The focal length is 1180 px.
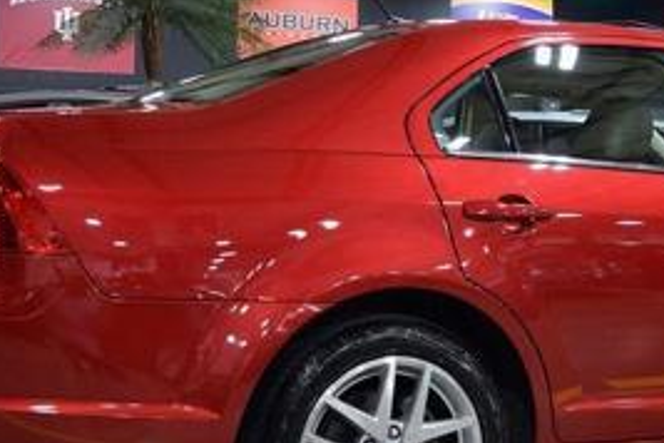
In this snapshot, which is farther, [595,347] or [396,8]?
[396,8]

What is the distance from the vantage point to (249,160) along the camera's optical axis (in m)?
2.64

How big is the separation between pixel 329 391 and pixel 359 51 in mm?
857

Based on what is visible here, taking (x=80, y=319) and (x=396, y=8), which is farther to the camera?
(x=396, y=8)

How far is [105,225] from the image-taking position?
8.25 feet

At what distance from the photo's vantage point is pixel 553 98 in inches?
119

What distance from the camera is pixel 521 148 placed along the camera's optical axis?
2.89 meters

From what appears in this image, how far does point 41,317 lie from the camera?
8.20 ft

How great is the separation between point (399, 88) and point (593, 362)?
0.82 meters

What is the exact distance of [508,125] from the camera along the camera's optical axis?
291cm

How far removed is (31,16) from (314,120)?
67.5ft

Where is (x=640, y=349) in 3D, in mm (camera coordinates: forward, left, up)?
(2902, -769, -321)

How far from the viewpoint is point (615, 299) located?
2856 millimetres

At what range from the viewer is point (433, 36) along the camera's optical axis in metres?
2.97

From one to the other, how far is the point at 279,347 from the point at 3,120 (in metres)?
0.78

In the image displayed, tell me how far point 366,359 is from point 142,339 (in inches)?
19.3

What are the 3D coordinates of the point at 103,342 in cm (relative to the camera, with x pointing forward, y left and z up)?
(251, 46, -25)

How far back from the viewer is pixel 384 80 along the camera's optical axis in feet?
9.33

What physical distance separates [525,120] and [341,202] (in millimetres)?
589

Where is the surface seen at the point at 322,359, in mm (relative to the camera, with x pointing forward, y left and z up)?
(2617, 18, -300)
